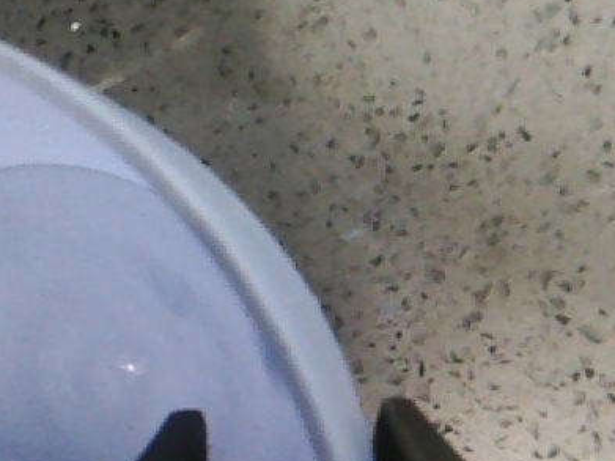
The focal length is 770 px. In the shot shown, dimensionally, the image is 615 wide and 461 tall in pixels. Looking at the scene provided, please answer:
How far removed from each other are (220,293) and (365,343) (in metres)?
0.032

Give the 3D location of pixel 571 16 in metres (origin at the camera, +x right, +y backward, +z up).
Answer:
(0.047, -0.139, 0.038)

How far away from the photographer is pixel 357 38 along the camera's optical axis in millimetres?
150

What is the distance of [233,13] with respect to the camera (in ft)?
0.513

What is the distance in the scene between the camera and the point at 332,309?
15.4 centimetres

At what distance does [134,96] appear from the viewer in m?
0.162

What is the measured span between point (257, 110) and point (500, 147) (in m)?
0.048

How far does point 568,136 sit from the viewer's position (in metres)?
0.141

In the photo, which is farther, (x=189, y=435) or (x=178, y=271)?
(x=178, y=271)

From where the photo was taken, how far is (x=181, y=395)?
0.489ft

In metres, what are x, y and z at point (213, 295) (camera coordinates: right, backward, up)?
(-0.018, -0.142, -0.012)

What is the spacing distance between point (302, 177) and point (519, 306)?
49 mm

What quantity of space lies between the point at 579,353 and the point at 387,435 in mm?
54

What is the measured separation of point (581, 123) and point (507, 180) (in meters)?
0.016

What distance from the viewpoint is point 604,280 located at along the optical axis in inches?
5.52

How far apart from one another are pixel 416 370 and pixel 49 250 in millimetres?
75

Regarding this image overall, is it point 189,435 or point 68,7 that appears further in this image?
point 68,7

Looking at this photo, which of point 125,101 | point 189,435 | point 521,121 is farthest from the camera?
point 125,101

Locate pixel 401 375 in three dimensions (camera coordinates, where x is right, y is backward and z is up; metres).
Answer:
(0.019, -0.151, -0.029)

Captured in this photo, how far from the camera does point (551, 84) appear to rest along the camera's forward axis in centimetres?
14.1

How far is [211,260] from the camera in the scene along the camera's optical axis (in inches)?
5.30

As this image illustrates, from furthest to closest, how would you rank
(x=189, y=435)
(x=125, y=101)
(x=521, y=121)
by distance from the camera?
(x=125, y=101) > (x=521, y=121) > (x=189, y=435)
